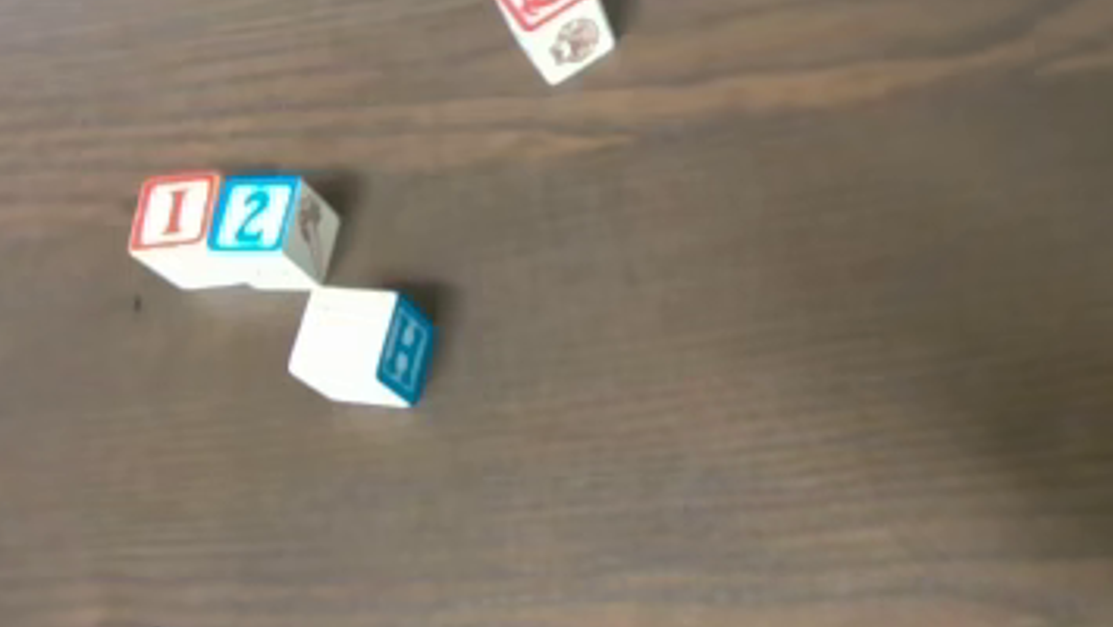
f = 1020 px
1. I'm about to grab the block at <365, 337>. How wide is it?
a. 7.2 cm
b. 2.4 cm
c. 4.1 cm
c.
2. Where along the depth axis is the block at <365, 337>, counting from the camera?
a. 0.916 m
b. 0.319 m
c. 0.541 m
b.
